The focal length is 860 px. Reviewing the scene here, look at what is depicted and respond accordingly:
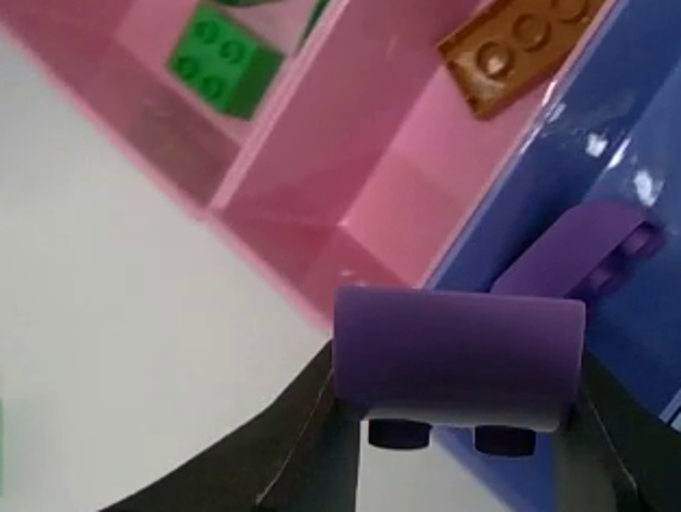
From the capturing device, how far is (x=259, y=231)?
28.3cm

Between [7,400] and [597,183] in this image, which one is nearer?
[597,183]

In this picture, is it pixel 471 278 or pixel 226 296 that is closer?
pixel 471 278

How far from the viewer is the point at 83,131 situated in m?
0.411

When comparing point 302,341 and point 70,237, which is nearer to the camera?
point 302,341

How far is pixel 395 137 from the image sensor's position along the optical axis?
0.322 m

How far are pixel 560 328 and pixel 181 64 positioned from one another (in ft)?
0.912

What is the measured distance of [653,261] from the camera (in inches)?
10.56

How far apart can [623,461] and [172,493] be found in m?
0.046

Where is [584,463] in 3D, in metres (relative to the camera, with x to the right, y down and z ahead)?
(0.030, 0.025, 0.101)

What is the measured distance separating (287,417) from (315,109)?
183 mm

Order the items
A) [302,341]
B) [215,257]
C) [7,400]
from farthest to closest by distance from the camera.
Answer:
[7,400]
[215,257]
[302,341]

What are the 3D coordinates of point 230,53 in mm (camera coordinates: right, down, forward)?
(-42, -79, 340)

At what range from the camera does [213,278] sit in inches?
14.48

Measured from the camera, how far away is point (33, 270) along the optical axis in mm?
424

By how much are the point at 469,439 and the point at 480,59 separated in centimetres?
13.6

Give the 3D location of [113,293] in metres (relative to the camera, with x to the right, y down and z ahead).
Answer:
(-0.099, 0.017, 0.398)

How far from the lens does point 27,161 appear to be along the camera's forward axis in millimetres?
430

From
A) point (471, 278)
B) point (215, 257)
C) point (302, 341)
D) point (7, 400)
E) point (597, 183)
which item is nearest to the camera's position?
point (471, 278)

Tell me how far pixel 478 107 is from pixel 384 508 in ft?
0.498

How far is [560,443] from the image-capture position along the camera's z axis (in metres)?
0.125

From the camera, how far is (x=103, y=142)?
1.327 feet

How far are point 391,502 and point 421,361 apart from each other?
0.749 feet
